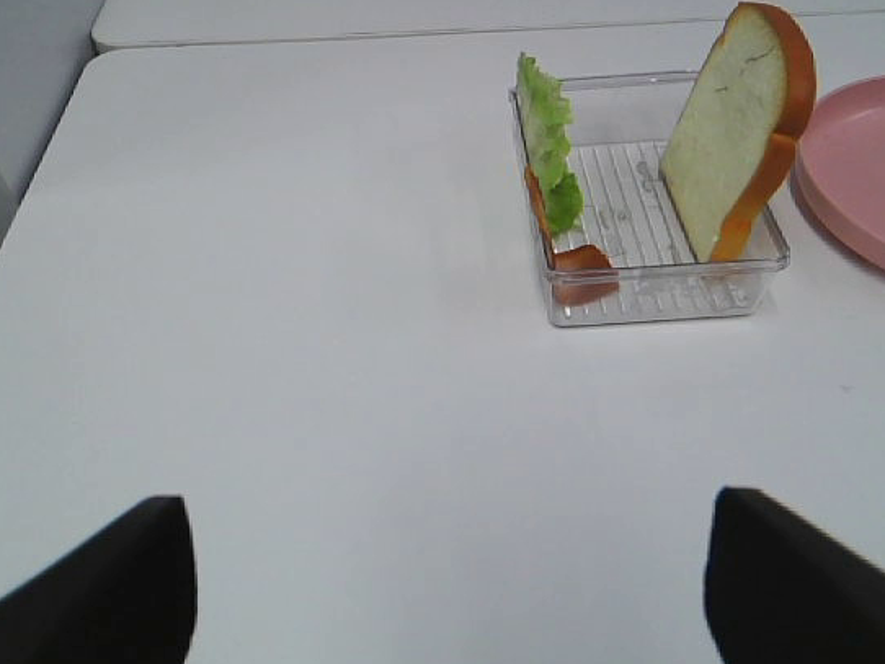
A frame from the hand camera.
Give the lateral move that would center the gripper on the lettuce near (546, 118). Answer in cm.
6.4 centimeters right
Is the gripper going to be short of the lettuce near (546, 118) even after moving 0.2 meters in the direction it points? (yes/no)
Yes
